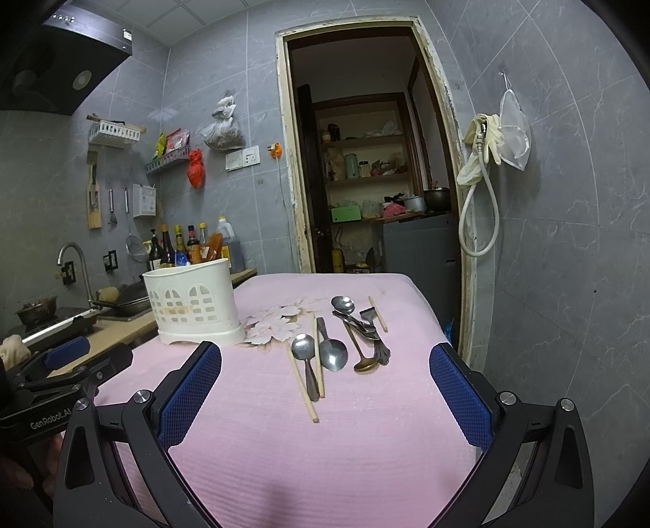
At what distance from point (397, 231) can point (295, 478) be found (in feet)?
4.245

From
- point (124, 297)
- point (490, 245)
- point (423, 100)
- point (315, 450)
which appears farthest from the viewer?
point (423, 100)

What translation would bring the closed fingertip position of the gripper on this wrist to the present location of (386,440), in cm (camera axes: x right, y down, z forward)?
(4.6, 8.6, 1.9)

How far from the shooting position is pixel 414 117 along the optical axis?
1.789 metres

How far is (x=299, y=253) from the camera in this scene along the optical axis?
1.053 meters

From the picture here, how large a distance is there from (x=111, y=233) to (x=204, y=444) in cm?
108.0

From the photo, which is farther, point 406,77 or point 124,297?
point 406,77

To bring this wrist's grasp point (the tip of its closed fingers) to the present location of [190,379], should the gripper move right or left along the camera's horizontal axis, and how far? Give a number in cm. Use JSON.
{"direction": "left", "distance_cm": 5.0}

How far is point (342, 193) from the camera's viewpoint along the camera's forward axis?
2.236m

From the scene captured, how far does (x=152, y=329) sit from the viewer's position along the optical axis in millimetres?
483

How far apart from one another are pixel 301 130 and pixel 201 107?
21.96 inches

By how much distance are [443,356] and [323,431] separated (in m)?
0.128

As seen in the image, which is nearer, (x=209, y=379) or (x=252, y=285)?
(x=209, y=379)

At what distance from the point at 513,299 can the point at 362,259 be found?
1478mm

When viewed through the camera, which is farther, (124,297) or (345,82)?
(345,82)

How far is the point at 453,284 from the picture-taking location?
1.314 meters

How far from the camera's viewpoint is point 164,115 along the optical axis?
1006 millimetres

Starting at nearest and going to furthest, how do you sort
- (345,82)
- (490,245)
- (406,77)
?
(490,245) < (406,77) < (345,82)

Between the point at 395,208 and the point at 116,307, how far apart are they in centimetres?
192.6

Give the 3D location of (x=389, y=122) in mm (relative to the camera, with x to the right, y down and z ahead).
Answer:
(617, -1363, 1947)

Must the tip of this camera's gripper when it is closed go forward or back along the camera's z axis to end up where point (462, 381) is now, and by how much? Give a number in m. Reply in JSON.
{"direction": "back", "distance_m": 0.055}

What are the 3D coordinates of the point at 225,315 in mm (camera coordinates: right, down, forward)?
(-147, 67, 356)

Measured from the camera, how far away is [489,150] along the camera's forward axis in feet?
2.004

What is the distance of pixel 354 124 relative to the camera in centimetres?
208.0

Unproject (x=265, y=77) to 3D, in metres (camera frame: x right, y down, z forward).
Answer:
(-0.267, -0.914, 0.898)

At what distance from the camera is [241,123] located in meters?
0.963

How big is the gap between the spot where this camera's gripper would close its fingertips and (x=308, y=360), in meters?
0.171
